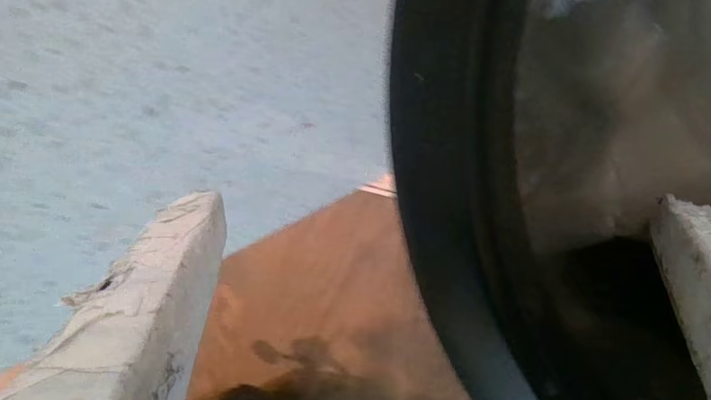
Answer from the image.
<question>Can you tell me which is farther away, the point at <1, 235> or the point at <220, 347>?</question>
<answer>The point at <220, 347>.</answer>
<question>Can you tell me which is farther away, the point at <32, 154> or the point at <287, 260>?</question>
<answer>The point at <287, 260>.</answer>
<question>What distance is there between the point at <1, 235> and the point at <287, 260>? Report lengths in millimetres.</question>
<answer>355mm.</answer>
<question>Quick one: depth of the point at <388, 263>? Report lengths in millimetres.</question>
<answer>485mm.</answer>
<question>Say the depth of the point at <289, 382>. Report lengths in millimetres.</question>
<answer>557mm.</answer>
